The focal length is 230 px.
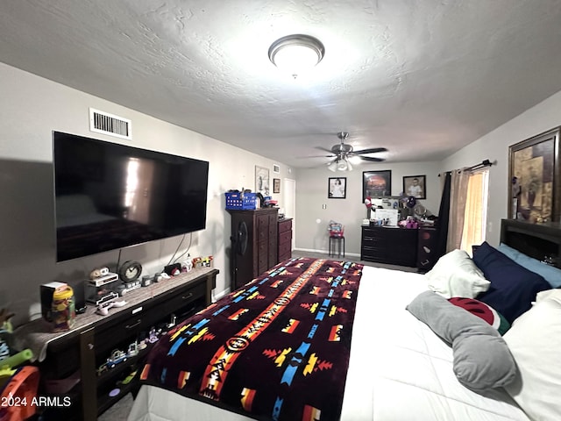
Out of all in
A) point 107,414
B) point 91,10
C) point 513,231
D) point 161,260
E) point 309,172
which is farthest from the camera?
point 309,172

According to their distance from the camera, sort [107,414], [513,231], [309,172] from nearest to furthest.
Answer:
[107,414] → [513,231] → [309,172]

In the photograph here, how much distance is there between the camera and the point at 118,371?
1.75m

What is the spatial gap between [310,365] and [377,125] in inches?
99.2

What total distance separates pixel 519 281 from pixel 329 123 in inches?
80.9

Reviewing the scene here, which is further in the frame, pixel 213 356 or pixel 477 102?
pixel 477 102

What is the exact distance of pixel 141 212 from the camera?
206 centimetres

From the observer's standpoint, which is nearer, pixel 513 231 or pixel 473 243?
pixel 513 231

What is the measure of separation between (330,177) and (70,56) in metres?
5.51

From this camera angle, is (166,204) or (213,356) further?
(166,204)

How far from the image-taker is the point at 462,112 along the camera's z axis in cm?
227

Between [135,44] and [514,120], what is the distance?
3.40 m

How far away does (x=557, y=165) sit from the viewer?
1826mm

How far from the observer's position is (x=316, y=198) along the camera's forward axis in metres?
6.45

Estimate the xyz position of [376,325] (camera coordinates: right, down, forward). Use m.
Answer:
(0.63, 0.76, 1.53)

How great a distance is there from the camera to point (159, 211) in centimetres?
223

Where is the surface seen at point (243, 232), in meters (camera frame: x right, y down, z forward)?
(-0.54, 0.33, 3.39)

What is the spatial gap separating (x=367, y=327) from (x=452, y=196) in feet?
11.6

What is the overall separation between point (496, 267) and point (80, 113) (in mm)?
3474

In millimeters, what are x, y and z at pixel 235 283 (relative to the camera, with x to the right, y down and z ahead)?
(-745, 1209, 3826)

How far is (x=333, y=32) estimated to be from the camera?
1.18 m

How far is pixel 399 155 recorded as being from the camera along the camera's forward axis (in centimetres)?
454

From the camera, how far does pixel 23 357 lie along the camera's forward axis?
1.32 m
